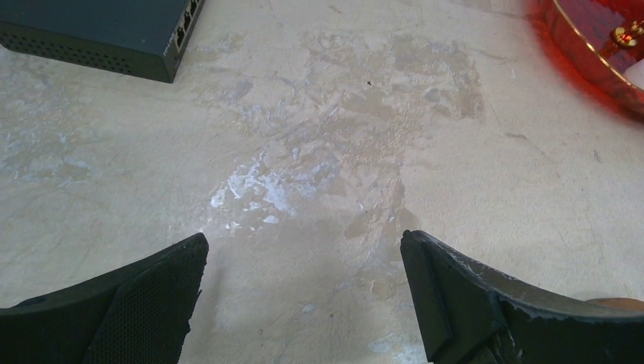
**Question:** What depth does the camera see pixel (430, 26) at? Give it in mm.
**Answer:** 279 mm.

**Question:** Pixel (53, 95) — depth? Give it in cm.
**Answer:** 19.3 cm.

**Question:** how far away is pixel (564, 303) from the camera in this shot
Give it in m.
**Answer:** 0.071 m.

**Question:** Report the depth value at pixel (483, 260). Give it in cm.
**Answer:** 20.1 cm.

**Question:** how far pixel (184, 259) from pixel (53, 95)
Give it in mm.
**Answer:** 152 mm.

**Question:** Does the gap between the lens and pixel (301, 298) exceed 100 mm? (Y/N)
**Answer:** Y.

